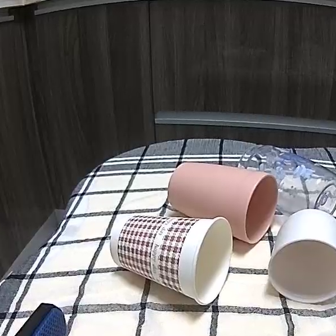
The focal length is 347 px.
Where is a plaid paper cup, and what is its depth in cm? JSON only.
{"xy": [170, 252], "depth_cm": 26.1}
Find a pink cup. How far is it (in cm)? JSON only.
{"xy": [223, 200], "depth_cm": 33.3}
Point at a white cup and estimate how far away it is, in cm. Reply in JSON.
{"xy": [309, 257], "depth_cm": 26.5}
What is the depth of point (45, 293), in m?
0.28
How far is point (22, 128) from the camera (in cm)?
87.1
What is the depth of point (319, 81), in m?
0.80
